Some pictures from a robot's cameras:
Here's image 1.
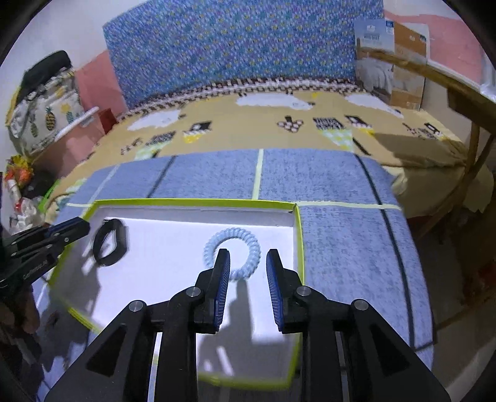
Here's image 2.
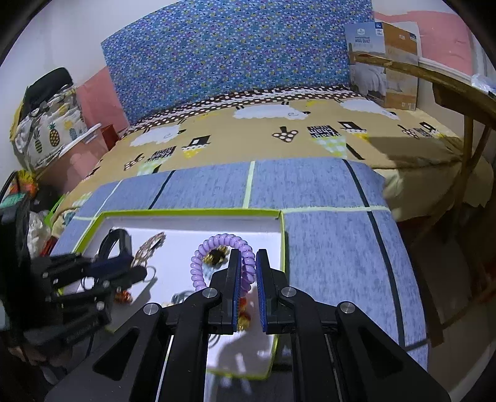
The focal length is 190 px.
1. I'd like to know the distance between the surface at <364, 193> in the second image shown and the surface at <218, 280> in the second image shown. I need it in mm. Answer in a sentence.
A string stretched from the surface at <364, 193> in the second image shown to the surface at <218, 280> in the second image shown would measure 224 millimetres.
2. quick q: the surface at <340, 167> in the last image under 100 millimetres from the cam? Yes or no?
no
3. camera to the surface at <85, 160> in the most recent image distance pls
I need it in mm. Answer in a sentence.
As far as I can tell, the surface at <85, 160> in the most recent image is 767 millimetres from the camera.
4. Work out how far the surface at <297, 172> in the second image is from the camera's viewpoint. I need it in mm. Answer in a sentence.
Seen from the camera, the surface at <297, 172> in the second image lies at a depth of 276 millimetres.
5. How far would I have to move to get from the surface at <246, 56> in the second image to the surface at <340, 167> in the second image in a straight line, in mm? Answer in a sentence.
The 3D distance between the surface at <246, 56> in the second image and the surface at <340, 167> in the second image comes to 1116 millimetres.
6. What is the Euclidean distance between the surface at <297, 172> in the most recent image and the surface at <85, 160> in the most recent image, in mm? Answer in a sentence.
distance from the surface at <297, 172> in the most recent image to the surface at <85, 160> in the most recent image is roughly 1119 millimetres
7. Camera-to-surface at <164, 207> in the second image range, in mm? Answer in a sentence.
As far as I can tell, the surface at <164, 207> in the second image is 272 millimetres from the camera.
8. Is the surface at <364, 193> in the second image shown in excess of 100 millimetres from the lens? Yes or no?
yes
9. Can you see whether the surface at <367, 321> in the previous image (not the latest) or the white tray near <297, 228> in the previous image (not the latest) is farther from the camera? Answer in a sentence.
Comparing the white tray near <297, 228> in the previous image (not the latest) and the surface at <367, 321> in the previous image (not the latest), the more distant object is the white tray near <297, 228> in the previous image (not the latest).
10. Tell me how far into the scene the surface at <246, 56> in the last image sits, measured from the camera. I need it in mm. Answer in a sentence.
The camera is separated from the surface at <246, 56> in the last image by 923 millimetres.
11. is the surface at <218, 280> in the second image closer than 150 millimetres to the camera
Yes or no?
yes
